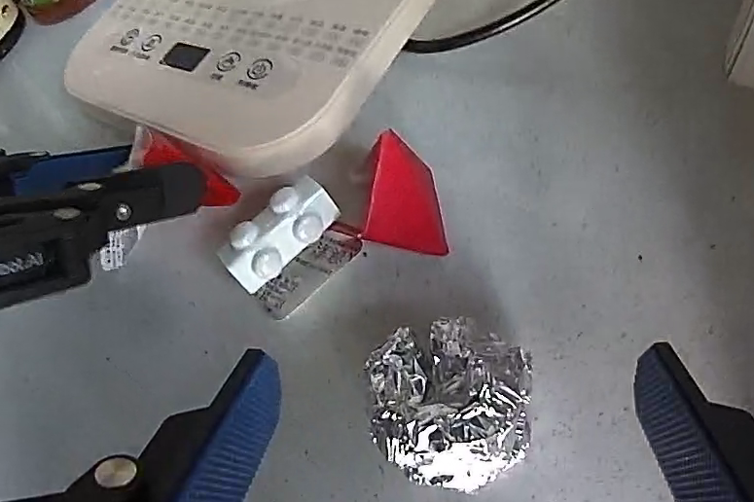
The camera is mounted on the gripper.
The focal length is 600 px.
Width-wise, the crumpled foil ball seen at (451,418) comes in at 4.0 cm.
When the red triangular scrap seen at (403,199) and the crumpled foil ball seen at (451,418) are compared by camera distance, the farther is the red triangular scrap.
